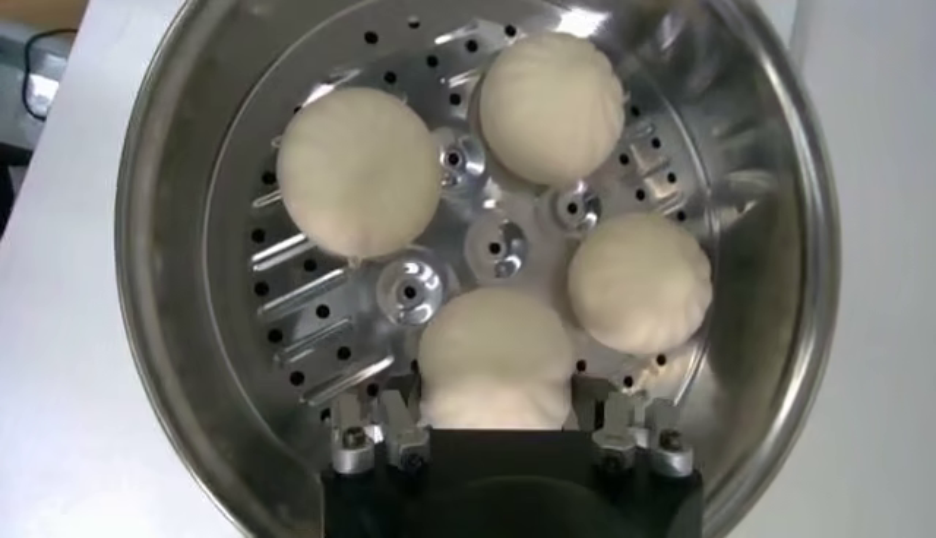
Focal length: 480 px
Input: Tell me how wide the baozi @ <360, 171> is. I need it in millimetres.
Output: It's about 72 mm across.
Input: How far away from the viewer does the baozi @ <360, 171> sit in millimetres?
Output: Looks like 203 mm.
